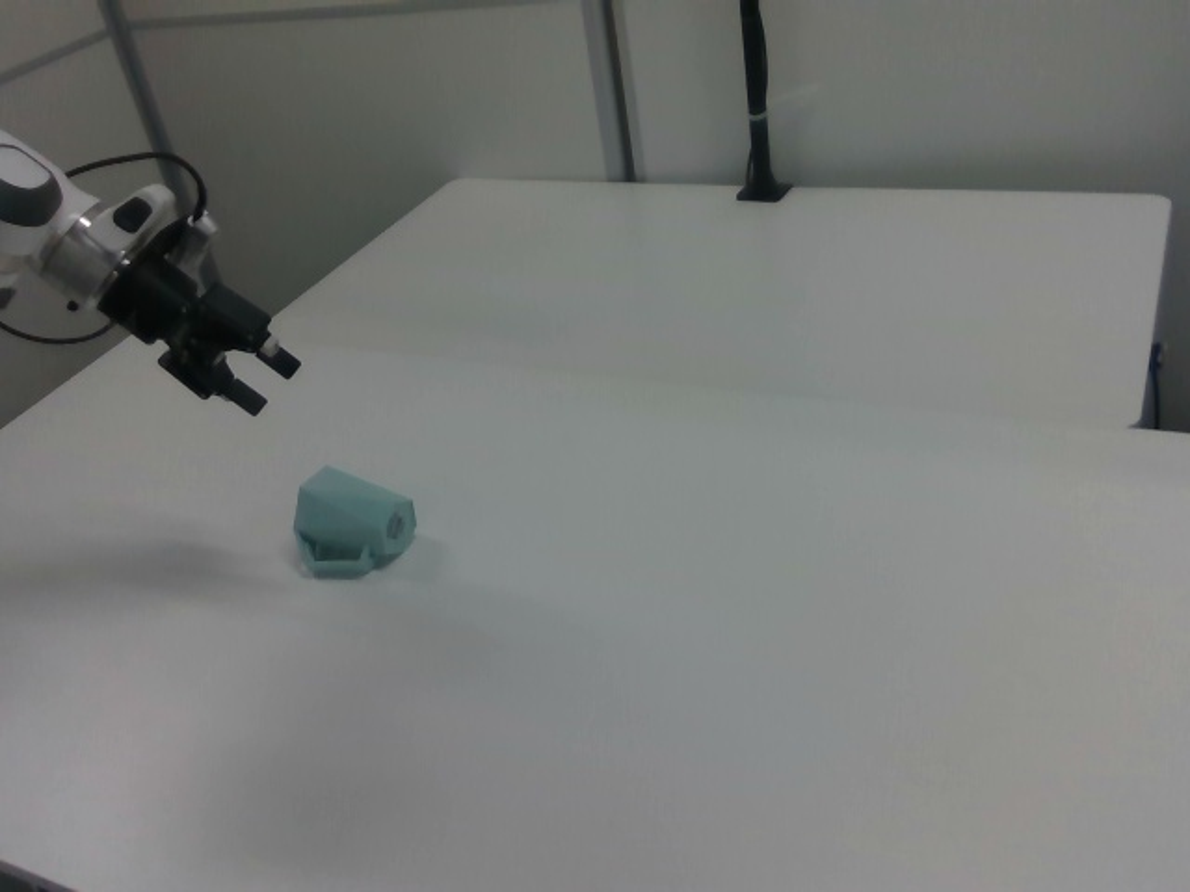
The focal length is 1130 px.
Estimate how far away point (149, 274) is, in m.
1.02
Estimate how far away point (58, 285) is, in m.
1.01
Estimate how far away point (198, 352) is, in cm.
107.1
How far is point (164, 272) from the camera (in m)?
1.03
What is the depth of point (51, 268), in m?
1.00
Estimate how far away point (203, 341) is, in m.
1.04
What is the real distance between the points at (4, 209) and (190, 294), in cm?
17.7
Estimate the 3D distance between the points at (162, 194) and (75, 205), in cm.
7.4
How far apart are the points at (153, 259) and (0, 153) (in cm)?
15.1
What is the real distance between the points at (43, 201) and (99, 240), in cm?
7.3
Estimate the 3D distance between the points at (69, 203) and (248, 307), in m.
0.17
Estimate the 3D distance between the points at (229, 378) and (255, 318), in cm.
11.6
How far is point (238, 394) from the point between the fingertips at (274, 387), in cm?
4.8
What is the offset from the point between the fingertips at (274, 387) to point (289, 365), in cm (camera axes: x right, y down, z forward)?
2.5, -1.9, -3.8
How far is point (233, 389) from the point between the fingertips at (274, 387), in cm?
5.1
